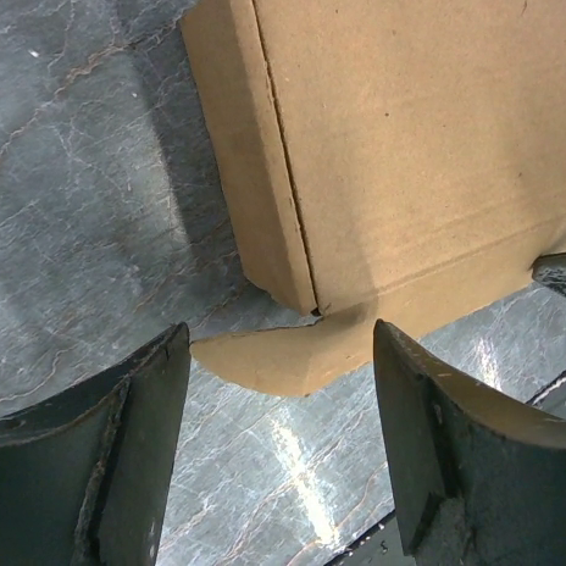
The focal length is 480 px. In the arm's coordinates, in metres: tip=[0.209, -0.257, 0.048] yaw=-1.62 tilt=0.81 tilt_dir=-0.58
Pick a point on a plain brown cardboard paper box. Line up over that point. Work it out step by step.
Plain brown cardboard paper box: pixel (421, 136)
Where the gripper would land: (278, 336)
Gap right in the image ≈ 0.041 m
Gap up in the image ≈ 0.061 m
Image right, in the arm's axes = (cos(yaw), sin(yaw)) = (cos(-1.62), sin(-1.62)) = (-0.049, -0.999)
Image up, in the arm's axes = (-sin(yaw), cos(yaw)) = (0.999, -0.049)
Move = gap right × image right + gap up × image up = 0.041 × (-0.049, -0.999) + 0.061 × (0.999, -0.049) = (0.059, -0.044) m
Target = tip + move = (0.209, -0.257) + (0.059, -0.044) = (0.268, -0.301) m
Distance to move = √(0.059² + (-0.044)²) = 0.074 m
Lined up before moving (within 0.02 m)? 0.074 ≥ 0.02, so no
